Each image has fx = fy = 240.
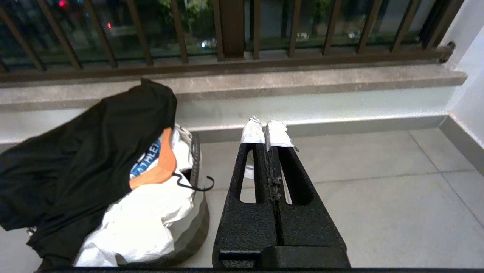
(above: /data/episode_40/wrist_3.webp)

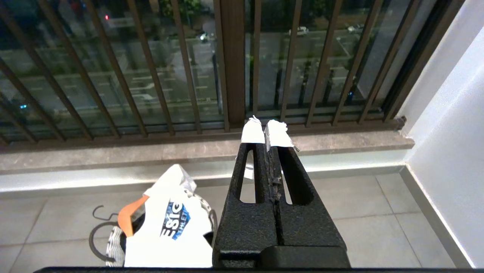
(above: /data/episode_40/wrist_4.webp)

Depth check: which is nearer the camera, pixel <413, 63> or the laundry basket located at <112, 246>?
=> laundry basket located at <112, 246>
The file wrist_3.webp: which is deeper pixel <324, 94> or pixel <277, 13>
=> pixel <324, 94>
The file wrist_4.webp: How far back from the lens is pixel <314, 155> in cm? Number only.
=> 121.1
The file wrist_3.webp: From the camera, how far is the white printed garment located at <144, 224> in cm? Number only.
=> 42.2
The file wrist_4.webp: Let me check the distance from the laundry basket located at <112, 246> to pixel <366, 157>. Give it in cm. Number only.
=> 118.8
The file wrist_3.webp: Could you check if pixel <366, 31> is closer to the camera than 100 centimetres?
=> yes
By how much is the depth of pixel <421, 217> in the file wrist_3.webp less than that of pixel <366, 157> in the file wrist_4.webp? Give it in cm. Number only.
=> 45.2
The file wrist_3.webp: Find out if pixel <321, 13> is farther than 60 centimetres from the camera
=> yes
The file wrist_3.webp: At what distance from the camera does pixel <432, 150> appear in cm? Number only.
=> 98.8
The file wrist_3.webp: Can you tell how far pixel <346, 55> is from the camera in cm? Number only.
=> 87.5
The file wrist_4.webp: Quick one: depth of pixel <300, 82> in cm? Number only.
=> 100.1
